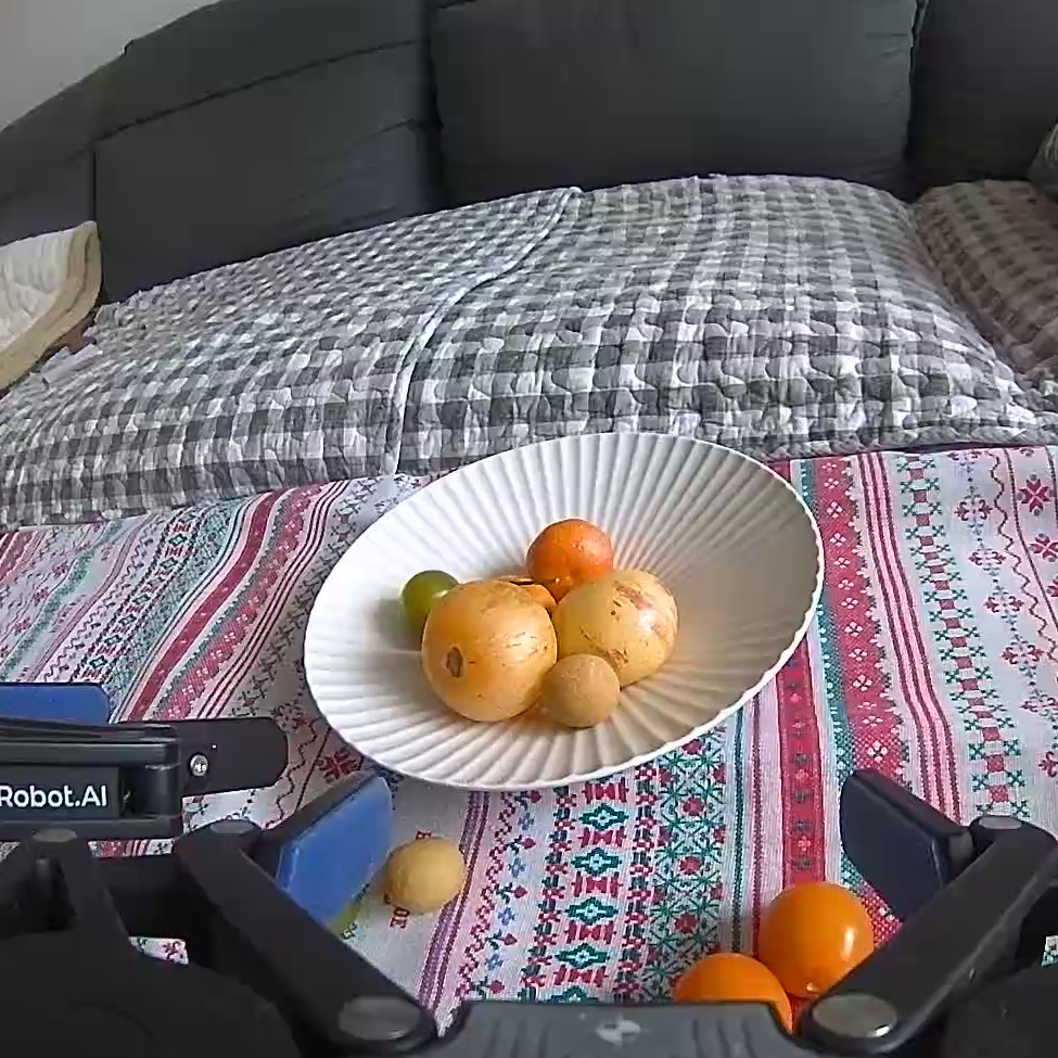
To reach the orange fruit at pixel 721,976, does the larger yellow round fruit at pixel 486,633 need to go left or right, judging by the image?
A) left
B) right
-> B
Tell me whether the small orange mandarin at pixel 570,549 has to head closer to the camera or farther from the camera to reach the orange fruit at pixel 721,976.
A) farther
B) closer
-> B
Compared to the larger yellow round fruit at pixel 486,633, is the white ribbed plate at pixel 690,510 more to the left or to the right in this photo?
A) right
B) left
-> A
If the robot picked up the white ribbed plate at pixel 690,510 and carried it to the orange fruit at pixel 721,976, would that object end up farther from the camera or closer to it than where it started?
A) closer
B) farther
-> A
For reaching the orange fruit at pixel 721,976, does the white ribbed plate at pixel 690,510 go up or down in the picture?
A) down
B) up
-> A
Is the larger yellow round fruit at pixel 486,633 slimmer than 3 centimeters?
A) Yes
B) No
-> B
The orange fruit at pixel 721,976 stays where it is. Does the larger yellow round fruit at pixel 486,633 need to move up or down in the image to get there?
A) up
B) down
-> B
